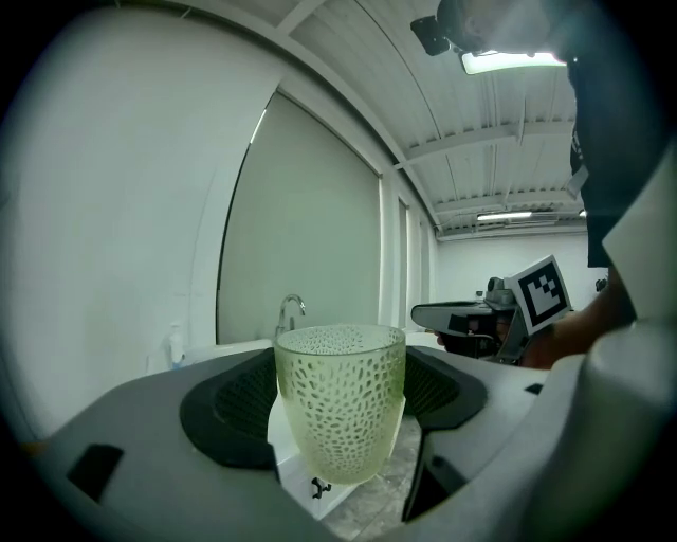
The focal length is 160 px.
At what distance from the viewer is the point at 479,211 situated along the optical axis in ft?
8.420

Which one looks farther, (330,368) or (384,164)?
(384,164)

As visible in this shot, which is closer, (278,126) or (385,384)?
(385,384)

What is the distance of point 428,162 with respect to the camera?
1.830 metres

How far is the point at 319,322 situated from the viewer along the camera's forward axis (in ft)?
3.470

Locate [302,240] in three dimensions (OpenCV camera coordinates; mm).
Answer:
(-232, -183, 977)

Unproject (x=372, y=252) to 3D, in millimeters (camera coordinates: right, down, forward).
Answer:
(353, -183, 1632)

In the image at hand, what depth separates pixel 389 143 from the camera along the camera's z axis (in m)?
1.453

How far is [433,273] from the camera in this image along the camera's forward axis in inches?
123.91

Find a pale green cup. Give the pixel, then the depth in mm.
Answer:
[342, 400], 73 mm

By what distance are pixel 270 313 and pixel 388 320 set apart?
1.266m

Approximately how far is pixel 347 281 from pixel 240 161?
1.061 m

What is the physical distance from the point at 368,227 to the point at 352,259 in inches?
18.14

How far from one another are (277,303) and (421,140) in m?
2.317

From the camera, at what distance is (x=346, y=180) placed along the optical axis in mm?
1350

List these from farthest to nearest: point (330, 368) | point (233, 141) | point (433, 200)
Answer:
1. point (433, 200)
2. point (233, 141)
3. point (330, 368)

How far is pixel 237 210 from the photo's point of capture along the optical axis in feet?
2.235

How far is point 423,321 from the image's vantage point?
0.635 ft
